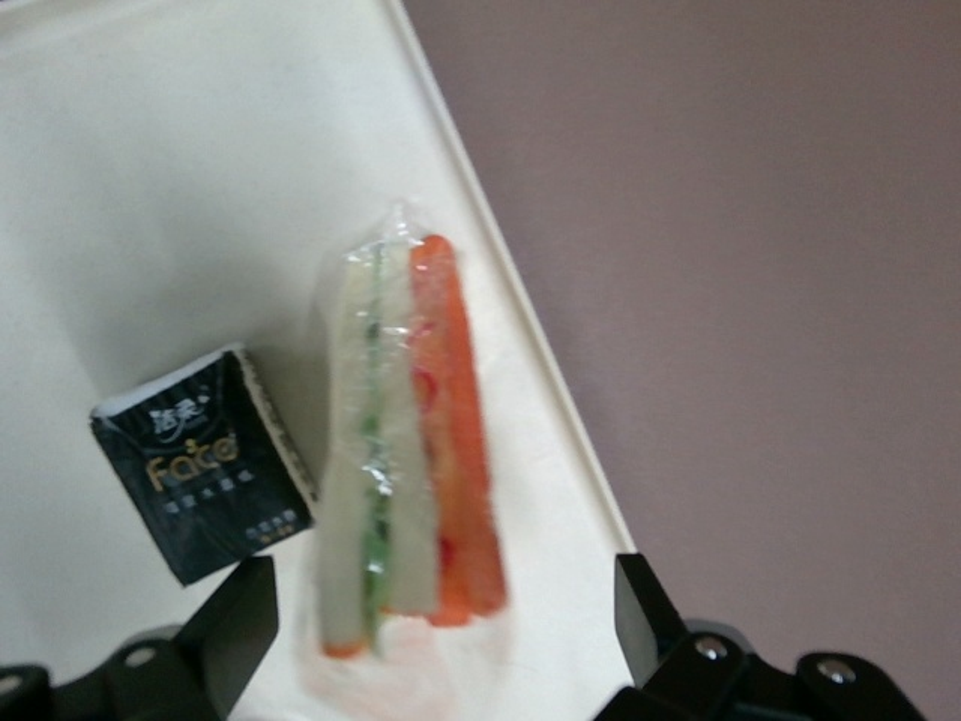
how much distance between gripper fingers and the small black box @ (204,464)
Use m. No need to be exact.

0.10 m

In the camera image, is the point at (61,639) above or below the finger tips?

below

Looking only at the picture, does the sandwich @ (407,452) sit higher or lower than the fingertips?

higher

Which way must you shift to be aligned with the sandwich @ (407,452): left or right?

left

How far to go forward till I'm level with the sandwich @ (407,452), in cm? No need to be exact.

4 cm

